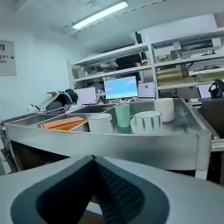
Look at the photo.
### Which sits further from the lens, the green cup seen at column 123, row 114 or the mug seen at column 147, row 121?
It would be the green cup.

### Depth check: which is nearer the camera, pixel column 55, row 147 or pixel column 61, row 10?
It's pixel column 55, row 147.

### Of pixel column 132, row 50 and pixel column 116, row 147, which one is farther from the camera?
It's pixel column 132, row 50.

